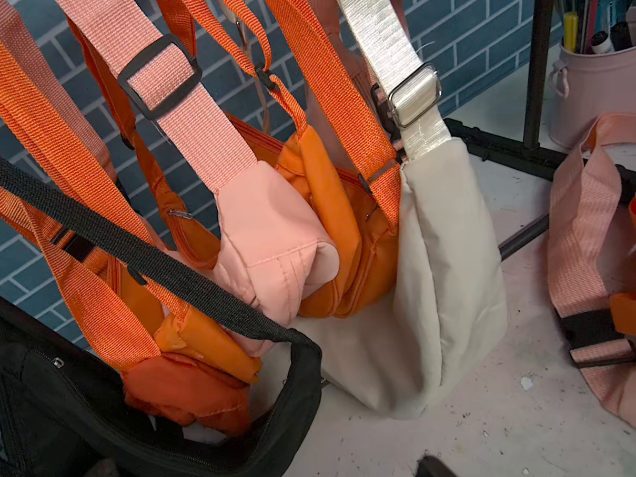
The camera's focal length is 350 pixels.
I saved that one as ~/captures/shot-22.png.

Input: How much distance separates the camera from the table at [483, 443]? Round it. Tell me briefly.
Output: Roughly 33cm from the viewpoint.
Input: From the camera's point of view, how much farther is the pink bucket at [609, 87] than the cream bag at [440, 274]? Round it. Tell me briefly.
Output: Approximately 19cm.
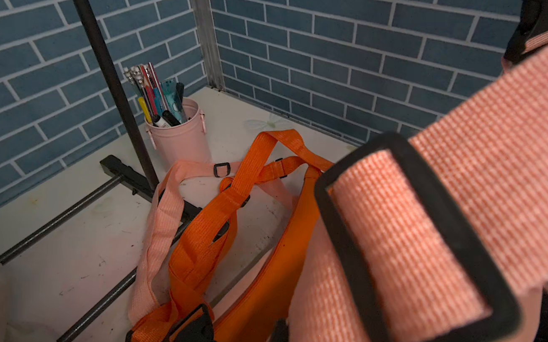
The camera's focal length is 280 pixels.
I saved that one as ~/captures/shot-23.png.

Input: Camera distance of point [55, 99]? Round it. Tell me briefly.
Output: Around 57cm.
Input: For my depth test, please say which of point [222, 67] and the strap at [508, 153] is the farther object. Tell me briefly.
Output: Farther: point [222, 67]
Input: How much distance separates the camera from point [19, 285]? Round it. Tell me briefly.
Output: 41cm, roughly.
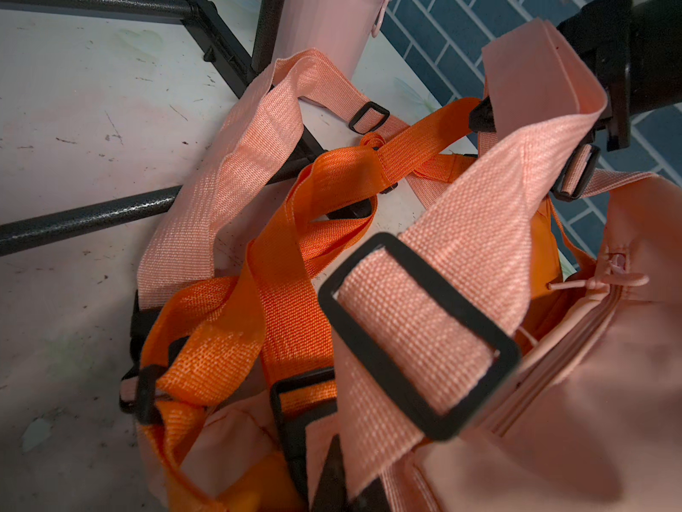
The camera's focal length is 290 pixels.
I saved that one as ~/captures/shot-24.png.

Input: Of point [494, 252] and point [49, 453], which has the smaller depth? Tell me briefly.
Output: I'd say point [494, 252].
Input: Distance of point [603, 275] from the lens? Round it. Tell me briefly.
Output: Close to 23cm.
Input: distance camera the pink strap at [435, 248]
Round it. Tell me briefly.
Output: Its depth is about 7cm.
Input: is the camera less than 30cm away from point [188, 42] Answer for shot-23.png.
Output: No.
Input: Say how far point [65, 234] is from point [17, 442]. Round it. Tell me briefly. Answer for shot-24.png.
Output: About 9cm.
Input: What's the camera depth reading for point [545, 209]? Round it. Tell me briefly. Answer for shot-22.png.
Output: That's 48cm.
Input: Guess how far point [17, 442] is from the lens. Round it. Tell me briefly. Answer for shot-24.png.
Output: Around 12cm.
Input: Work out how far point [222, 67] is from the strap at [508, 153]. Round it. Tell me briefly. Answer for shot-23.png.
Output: Estimated: 82cm.
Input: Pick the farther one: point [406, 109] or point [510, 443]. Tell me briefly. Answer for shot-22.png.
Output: Point [510, 443] is more distant.
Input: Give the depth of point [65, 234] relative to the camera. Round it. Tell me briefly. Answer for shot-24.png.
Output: I'd estimate 16cm.
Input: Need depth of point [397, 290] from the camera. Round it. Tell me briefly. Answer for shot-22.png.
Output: Around 29cm.
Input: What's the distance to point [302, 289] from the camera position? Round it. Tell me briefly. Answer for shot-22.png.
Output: Roughly 26cm from the viewpoint.
